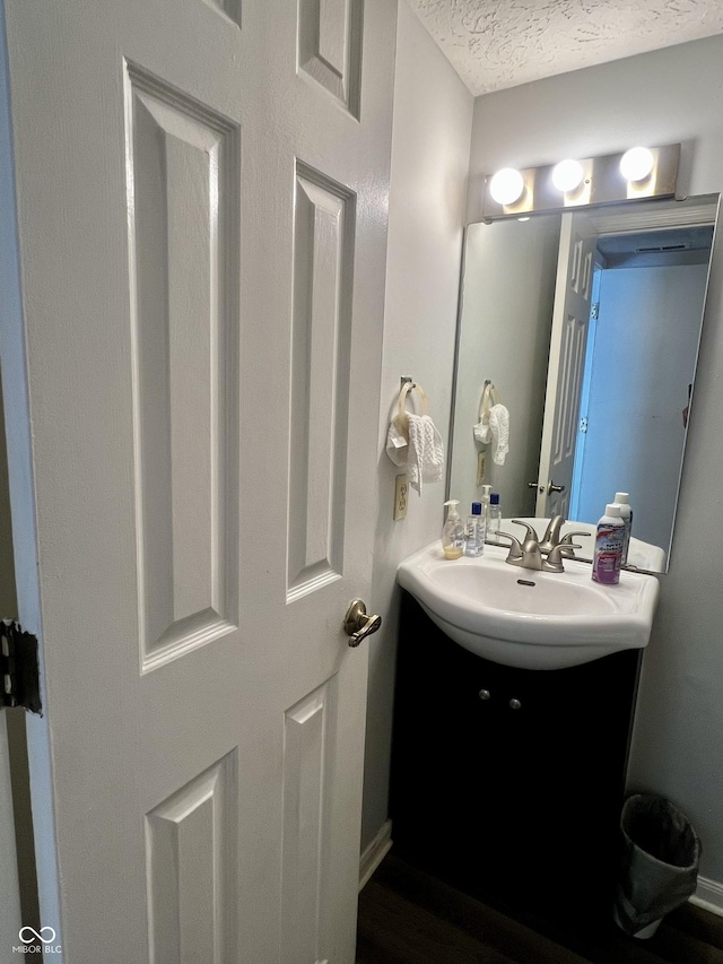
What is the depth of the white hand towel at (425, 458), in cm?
143.0
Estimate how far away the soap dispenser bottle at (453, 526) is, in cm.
171.3
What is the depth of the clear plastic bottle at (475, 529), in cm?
171.7
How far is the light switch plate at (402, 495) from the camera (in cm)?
151.8
